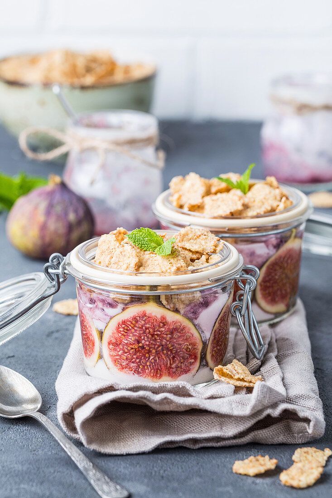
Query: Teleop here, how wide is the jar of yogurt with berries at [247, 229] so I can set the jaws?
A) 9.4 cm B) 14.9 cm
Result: A) 9.4 cm
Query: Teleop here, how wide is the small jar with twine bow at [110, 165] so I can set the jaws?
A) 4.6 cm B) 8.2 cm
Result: B) 8.2 cm
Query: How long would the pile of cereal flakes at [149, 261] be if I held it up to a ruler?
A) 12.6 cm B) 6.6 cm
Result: B) 6.6 cm
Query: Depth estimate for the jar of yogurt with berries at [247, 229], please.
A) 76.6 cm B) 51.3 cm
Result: B) 51.3 cm
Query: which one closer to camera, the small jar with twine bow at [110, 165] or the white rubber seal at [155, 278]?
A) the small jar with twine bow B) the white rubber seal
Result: B) the white rubber seal
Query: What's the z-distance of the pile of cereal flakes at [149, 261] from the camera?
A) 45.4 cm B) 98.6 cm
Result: A) 45.4 cm
